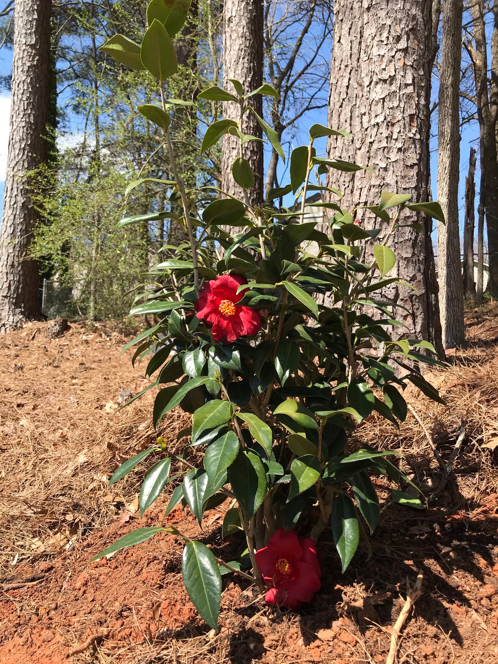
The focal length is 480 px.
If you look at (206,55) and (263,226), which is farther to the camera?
(206,55)

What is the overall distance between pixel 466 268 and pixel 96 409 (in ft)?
32.5

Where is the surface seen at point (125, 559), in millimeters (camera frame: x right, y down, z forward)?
(-435, 802, 1705)

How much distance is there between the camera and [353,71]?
2432 millimetres

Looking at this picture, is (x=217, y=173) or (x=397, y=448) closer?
(x=397, y=448)

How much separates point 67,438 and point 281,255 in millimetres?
2018

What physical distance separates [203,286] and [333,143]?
5.27 ft

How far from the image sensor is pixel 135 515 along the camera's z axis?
202cm

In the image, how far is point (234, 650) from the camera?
1205mm

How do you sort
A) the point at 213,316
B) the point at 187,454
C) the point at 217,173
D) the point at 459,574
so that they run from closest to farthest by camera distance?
the point at 213,316 < the point at 459,574 < the point at 187,454 < the point at 217,173

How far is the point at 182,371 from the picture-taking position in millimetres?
1344

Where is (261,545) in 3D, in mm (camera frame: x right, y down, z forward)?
(36, 620, 1403)

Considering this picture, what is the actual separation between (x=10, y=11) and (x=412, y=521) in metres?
12.9

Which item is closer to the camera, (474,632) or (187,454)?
(474,632)

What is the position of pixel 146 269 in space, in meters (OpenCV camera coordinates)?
(-1.49, -0.91, 7.06)

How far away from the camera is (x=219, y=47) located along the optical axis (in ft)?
25.5

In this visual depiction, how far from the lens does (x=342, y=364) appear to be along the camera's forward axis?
1376 millimetres

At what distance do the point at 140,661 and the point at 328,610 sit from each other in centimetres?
50

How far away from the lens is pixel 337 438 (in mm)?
1270

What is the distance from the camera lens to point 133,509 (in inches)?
81.4

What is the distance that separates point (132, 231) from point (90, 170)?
1072 mm

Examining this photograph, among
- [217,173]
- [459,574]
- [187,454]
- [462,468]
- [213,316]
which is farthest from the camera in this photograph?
[217,173]

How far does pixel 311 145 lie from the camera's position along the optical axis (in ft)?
4.30
